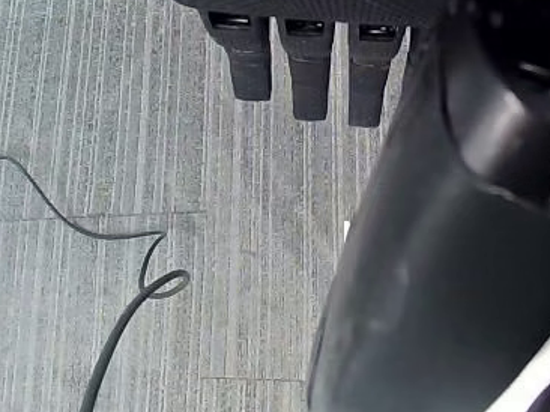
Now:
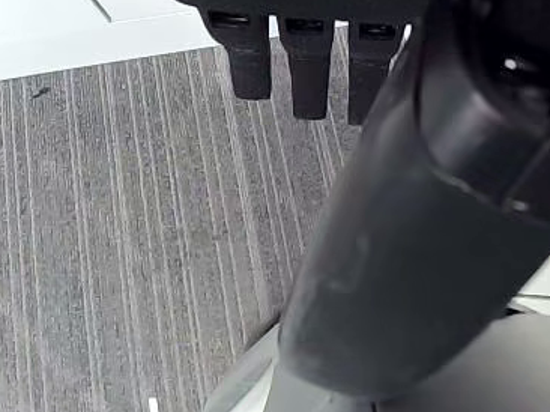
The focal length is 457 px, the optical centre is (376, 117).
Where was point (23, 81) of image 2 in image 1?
out of view
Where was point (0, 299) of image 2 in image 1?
[245, 125]
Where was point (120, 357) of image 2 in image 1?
[326, 185]
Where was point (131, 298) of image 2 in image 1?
[337, 142]
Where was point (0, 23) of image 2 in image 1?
out of view
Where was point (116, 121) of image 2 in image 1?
out of view
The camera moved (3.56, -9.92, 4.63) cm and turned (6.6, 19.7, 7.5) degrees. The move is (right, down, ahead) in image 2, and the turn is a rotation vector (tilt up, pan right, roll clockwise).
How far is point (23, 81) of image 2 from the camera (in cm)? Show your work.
Same point in image 1: out of view, so can't triangulate
Estimated depth ≈ 69.6 cm
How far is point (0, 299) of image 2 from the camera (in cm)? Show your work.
Same point in image 1: (245, 125)
Lens distortion: small
Corrected for the turn = (245, 125) rotated by (-6.6, -19.7, -7.5) degrees = (52, 217)
Parallax in y = 217 - 299 = -82 px
Pixels from centre = 217 - 117 = 100 px
Depth = (focal length × move down - pixels from centre × move ahead) / parallax = (457 × (-9.92) - 100 × 4.63) / (-82) = (-4533.44 - 463) / (-82) = -4996.44 / (-82) = 60.9 cm
